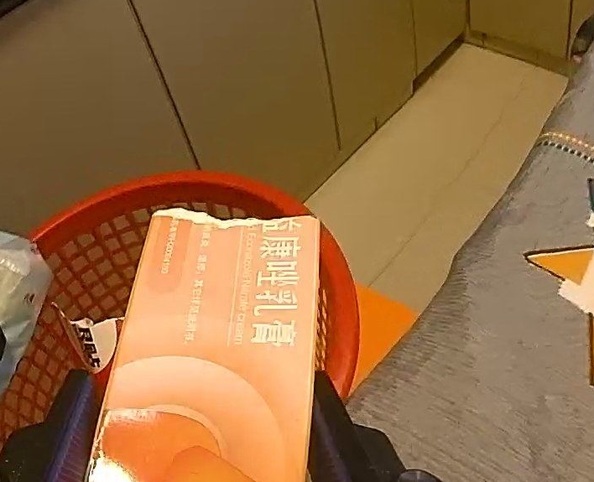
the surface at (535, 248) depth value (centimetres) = 21.8
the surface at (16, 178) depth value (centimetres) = 63.1
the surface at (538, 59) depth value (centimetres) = 146.8
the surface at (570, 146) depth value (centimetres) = 25.5
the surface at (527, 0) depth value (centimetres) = 133.9
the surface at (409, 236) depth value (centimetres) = 115.8
